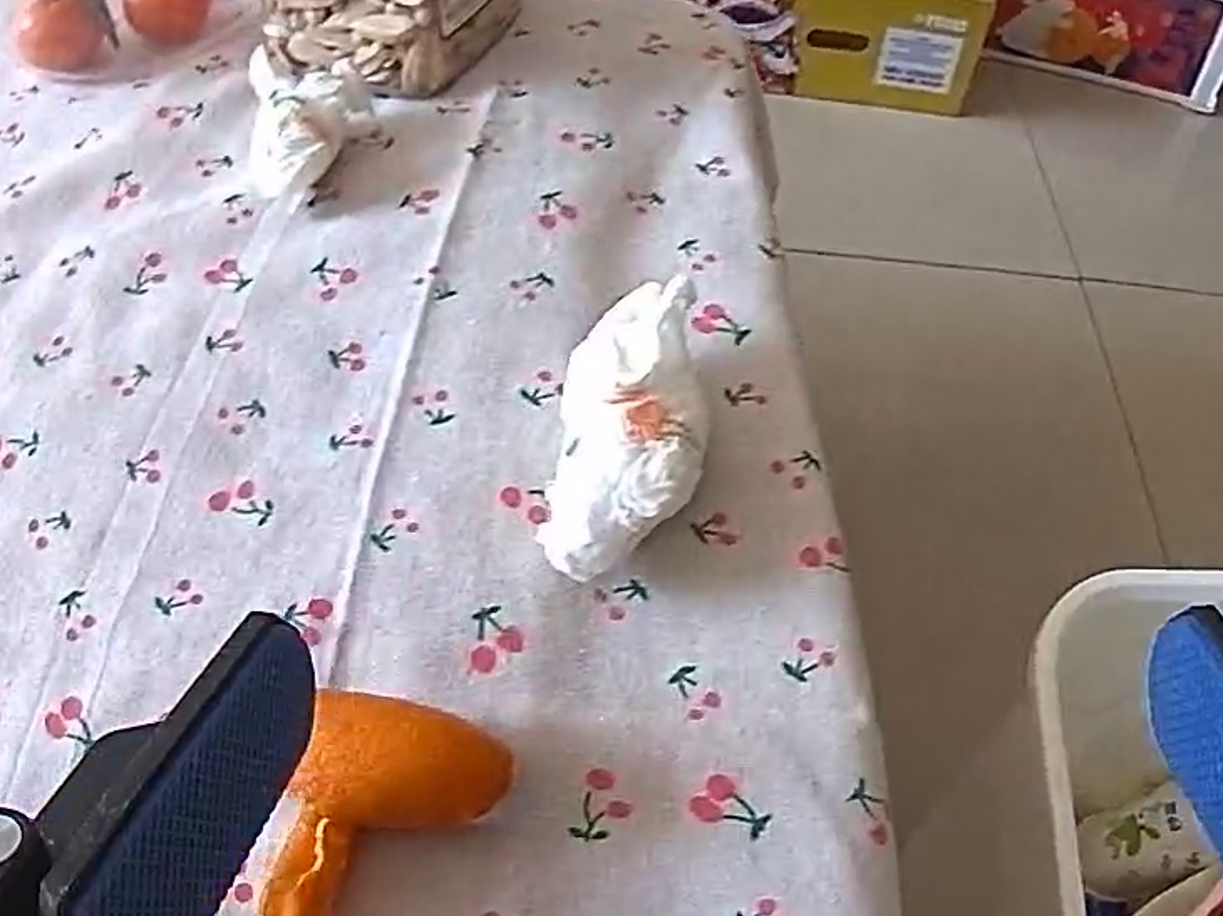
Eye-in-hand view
Suppose the paper cup leans over sideways onto the crumpled tissue. Which side of the paper cup should be propped, left or right, camera's view? Answer: left
With two side-by-side cameras at this spot, which would have the bigger pixel offset between views: the crumpled tissue or the paper cup? Answer: the crumpled tissue
Switching this landscape shot to portrait by rotating it 90 degrees to the right, is the crumpled tissue above or below the paper cup? Answer: above
